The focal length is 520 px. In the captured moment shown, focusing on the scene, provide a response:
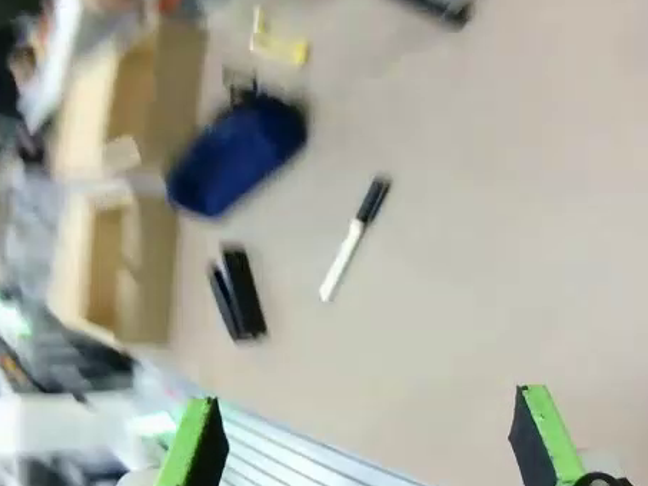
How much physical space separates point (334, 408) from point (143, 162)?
0.454 metres

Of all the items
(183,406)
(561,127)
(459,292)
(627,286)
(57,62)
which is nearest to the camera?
(627,286)

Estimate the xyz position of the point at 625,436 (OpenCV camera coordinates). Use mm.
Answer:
(207, 131, 298)

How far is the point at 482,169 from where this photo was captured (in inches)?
15.98

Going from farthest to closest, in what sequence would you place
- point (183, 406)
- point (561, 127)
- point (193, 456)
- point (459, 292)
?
1. point (183, 406)
2. point (459, 292)
3. point (561, 127)
4. point (193, 456)

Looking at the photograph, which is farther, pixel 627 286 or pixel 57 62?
pixel 57 62

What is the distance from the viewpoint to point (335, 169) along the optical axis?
53.1cm

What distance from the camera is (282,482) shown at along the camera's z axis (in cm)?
75.4

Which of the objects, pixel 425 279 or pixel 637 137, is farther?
pixel 425 279

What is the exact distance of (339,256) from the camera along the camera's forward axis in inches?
20.02

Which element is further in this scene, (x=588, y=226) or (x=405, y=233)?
(x=405, y=233)

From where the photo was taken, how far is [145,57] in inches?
34.72

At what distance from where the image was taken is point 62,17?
1742 mm

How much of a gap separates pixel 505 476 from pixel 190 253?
523mm

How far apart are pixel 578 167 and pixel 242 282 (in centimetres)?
39.0

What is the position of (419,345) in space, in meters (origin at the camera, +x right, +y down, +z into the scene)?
(0.082, 0.087, 0.435)

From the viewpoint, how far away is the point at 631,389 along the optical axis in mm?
301

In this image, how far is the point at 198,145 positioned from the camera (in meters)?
0.575

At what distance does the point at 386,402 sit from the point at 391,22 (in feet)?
1.212

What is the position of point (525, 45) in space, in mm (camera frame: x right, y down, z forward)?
(162, -163, 382)

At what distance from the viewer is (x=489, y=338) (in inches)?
15.26

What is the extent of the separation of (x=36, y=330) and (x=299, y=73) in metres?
2.152

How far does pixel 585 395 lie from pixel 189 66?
0.689 m
